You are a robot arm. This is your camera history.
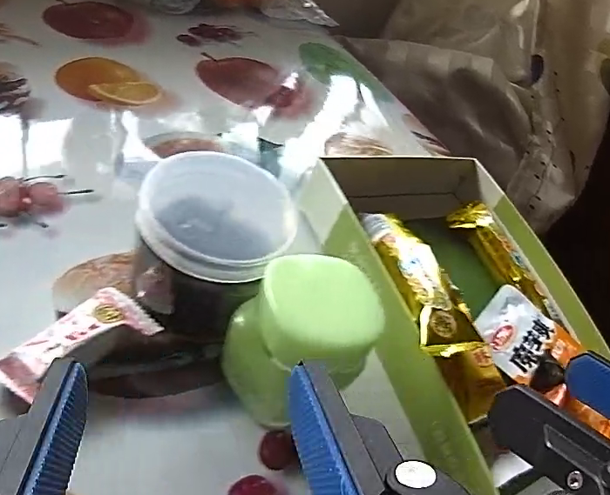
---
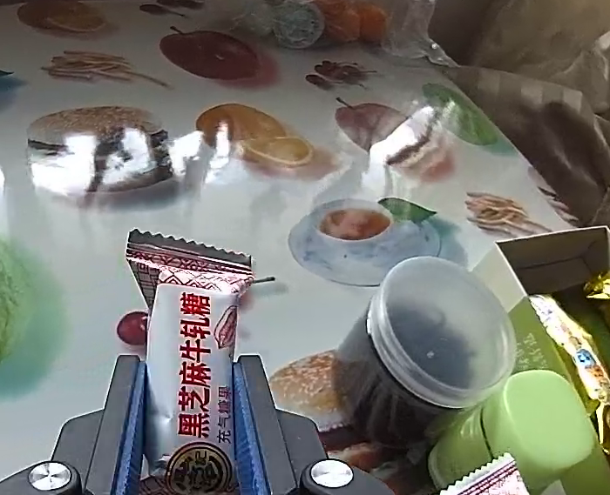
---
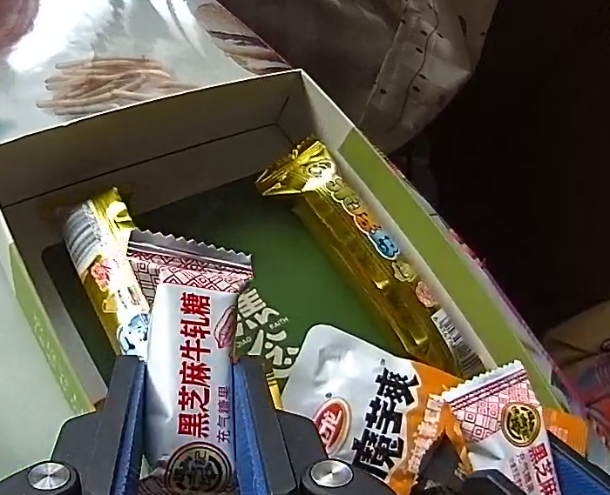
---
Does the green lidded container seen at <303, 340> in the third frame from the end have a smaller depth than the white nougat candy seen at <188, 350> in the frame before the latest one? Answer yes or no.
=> no
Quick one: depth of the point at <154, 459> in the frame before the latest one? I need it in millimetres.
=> 100 millimetres
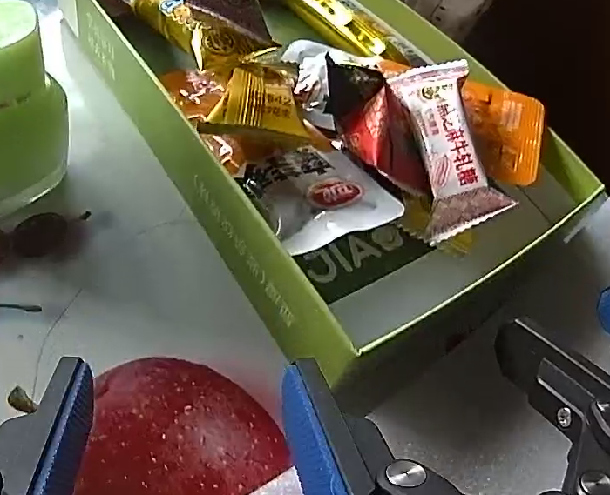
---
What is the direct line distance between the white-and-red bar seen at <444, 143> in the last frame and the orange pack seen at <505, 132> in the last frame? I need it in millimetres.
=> 42 millimetres
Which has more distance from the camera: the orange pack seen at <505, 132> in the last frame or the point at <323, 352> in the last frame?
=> the orange pack seen at <505, 132> in the last frame
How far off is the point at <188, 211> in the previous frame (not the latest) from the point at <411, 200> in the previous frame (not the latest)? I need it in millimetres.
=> 91 millimetres
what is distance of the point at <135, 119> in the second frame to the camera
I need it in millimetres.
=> 334 millimetres
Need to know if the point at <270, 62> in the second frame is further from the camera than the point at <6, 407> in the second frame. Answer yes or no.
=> yes
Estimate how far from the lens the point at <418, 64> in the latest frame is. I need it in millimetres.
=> 242 millimetres
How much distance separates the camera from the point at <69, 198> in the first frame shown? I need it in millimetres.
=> 276 millimetres
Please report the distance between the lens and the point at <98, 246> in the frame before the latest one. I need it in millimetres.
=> 158 millimetres
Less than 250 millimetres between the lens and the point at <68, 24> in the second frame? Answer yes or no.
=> no
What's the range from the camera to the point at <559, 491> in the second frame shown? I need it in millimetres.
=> 253 millimetres
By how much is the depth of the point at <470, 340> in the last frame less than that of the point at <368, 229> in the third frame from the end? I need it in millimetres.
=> 159 millimetres
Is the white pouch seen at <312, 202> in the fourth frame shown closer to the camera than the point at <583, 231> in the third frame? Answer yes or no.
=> yes
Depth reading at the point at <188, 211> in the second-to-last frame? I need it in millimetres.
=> 209 millimetres
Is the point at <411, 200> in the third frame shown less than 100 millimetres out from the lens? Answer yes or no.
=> no
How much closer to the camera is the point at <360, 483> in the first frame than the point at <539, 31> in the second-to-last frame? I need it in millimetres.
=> 652 millimetres
